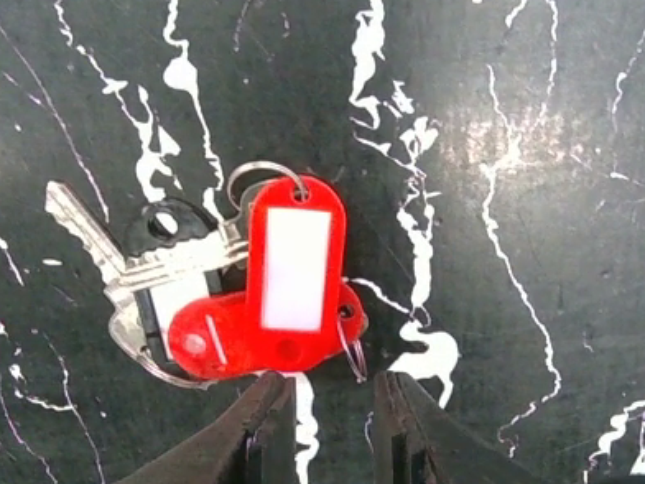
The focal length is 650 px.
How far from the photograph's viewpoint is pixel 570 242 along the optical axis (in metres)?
0.155

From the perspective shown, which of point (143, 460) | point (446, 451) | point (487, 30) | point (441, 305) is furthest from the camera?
point (143, 460)

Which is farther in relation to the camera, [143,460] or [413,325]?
[143,460]

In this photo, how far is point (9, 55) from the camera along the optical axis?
14.3cm

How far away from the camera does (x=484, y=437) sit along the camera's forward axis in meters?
0.178

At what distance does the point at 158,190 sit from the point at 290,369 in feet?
0.176

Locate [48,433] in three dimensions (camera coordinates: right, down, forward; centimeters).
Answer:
(-7.8, 5.5, 18.2)

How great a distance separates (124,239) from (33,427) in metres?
0.068

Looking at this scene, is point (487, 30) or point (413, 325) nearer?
point (487, 30)

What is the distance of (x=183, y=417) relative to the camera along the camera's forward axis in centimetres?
17.9

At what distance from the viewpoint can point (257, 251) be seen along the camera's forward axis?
0.496ft

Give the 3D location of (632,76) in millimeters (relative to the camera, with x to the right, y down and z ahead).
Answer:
(67, -36, 140)

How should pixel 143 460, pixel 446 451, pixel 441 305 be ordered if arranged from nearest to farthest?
pixel 446 451
pixel 441 305
pixel 143 460

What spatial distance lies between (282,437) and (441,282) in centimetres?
5.5

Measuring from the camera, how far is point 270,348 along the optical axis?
0.160m

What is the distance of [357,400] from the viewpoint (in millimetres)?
175

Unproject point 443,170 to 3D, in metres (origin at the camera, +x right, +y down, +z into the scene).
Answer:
(0.028, -0.016, 0.149)

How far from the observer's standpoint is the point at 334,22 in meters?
0.138

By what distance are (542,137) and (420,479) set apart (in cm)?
8.5

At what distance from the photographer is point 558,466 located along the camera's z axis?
0.182 metres

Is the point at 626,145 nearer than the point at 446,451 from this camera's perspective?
No

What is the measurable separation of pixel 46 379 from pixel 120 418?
22 mm

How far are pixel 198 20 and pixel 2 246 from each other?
0.073 meters
